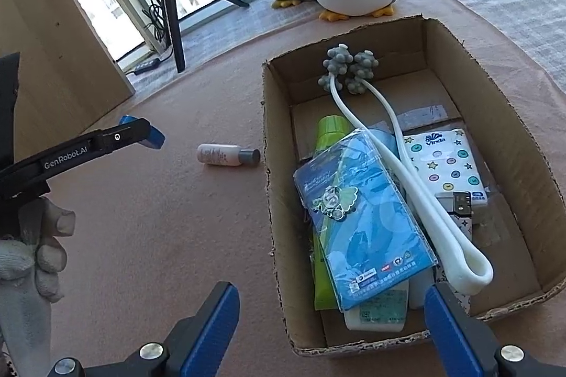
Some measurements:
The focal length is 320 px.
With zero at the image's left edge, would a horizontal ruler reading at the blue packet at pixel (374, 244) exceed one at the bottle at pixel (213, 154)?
yes
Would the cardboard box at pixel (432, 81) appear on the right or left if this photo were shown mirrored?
left
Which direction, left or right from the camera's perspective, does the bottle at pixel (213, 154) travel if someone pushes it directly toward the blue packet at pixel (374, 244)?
right
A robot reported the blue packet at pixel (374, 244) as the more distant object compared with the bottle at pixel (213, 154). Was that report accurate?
no
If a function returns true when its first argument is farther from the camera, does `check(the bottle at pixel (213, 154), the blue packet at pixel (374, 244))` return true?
yes
